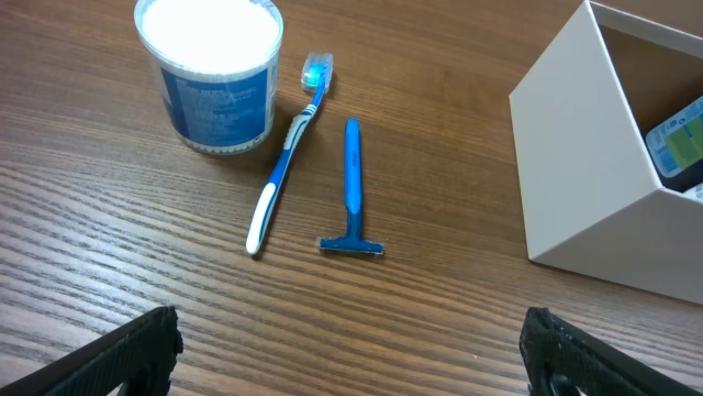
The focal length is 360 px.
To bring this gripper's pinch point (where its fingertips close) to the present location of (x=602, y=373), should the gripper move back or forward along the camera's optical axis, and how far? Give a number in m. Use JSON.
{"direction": "back", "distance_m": 0.030}

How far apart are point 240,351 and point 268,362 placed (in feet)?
0.055

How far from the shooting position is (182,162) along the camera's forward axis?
24.3 centimetres

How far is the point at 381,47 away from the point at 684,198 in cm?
27.3

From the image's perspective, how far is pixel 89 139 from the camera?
0.237 meters

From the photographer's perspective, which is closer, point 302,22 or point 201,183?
point 201,183

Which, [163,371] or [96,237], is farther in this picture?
[96,237]

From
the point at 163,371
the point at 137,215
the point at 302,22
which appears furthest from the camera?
the point at 302,22

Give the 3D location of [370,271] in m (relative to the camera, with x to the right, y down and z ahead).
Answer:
(0.011, 0.047, 0.233)

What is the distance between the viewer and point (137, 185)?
22.8 centimetres

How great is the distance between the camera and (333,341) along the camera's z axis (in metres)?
0.206

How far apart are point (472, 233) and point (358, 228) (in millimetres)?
90

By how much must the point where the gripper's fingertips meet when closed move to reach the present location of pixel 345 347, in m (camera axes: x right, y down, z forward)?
(-0.004, 0.052, 0.111)

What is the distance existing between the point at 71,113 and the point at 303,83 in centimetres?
16.7

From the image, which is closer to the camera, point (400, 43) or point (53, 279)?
point (53, 279)

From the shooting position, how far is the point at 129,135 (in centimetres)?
24.5

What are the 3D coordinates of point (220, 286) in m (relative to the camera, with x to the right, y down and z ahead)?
(-0.078, 0.051, 0.208)

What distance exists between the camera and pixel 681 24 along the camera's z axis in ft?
1.789

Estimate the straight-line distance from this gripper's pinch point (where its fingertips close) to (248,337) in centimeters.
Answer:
12.5

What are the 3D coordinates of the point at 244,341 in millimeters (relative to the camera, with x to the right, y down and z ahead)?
(-60, 79, 196)

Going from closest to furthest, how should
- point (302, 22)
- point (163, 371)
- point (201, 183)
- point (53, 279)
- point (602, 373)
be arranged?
1. point (602, 373)
2. point (163, 371)
3. point (53, 279)
4. point (201, 183)
5. point (302, 22)

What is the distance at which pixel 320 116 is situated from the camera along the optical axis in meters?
0.292

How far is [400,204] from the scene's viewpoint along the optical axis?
26.4 centimetres

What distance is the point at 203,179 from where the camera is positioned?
0.787 ft

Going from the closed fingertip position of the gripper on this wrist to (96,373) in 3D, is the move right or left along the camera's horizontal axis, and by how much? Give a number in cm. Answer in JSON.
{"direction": "left", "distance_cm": 4.7}

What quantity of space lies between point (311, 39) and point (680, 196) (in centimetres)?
30.3
